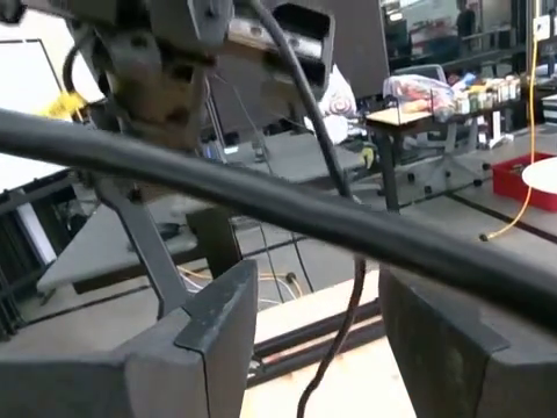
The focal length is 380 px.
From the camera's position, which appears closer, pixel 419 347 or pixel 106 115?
pixel 419 347

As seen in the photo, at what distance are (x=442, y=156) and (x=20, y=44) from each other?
3247 mm

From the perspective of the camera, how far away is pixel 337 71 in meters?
3.09

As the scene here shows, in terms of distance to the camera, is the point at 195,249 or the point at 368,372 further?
the point at 195,249

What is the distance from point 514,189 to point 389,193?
35.17 inches

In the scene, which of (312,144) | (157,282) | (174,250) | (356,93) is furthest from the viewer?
(356,93)

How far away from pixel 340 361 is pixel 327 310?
12.6 centimetres

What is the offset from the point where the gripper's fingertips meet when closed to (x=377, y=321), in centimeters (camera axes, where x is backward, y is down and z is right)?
(-53.1, 17.4, 15.8)

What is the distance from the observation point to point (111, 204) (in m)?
0.52

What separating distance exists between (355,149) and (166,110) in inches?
109.09

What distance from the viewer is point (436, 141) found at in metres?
3.01

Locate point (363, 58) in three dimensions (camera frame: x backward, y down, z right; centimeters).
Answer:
(-312.9, -126.1, 71.6)

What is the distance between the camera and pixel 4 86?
7.800 feet

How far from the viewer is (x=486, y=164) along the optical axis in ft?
10.28

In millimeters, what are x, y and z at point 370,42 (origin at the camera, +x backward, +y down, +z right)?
(-3110, -1391, 771)

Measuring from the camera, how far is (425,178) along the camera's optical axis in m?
3.25

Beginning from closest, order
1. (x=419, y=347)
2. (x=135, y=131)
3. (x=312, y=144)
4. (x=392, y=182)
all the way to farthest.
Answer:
(x=419, y=347) → (x=135, y=131) → (x=312, y=144) → (x=392, y=182)

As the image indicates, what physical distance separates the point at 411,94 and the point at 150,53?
2.27 meters

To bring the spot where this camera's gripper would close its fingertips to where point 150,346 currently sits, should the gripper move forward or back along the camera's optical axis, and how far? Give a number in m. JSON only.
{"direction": "back", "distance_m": 0.049}

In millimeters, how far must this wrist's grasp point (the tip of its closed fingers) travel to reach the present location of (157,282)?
476

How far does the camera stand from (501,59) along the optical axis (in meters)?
3.52

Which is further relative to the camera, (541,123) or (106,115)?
(541,123)

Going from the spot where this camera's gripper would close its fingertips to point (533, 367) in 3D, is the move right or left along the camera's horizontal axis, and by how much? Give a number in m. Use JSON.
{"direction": "right", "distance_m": 0.020}

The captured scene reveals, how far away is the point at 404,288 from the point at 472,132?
3420 millimetres

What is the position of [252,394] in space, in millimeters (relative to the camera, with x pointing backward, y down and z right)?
(-578, 287, -40)

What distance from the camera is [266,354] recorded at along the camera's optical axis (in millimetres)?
636

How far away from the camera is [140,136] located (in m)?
0.26
